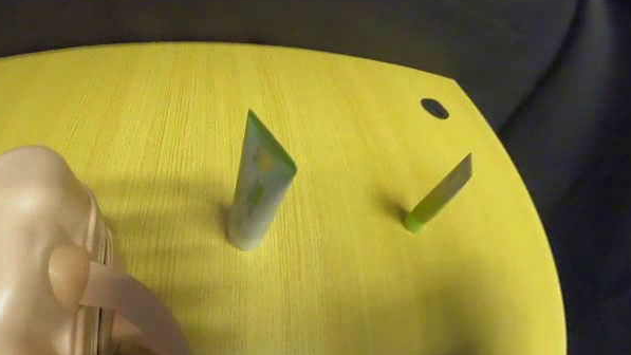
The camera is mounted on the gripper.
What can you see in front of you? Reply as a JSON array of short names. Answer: ["larger pale tube", "slim green tube", "yellow wood-grain table", "small dark oval on the tabletop", "smooth pinkish-beige object at the left edge"]
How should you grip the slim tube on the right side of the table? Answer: Gently, around its sides.
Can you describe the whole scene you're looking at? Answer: I'm looking down at a yellow tabletop with a wood-grain pattern and a curved edge, with a dark background beyond it. Two tubes with flat, wide ends stand on it, a larger pale one near the middle and a slimmer one with a green end to the right. A smooth pinkish-beige object fills part of the left edge of the view, and there is a small dark oval near the table's far right corner.
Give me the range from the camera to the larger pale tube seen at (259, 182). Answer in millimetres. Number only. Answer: 240
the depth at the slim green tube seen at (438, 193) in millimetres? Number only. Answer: 350
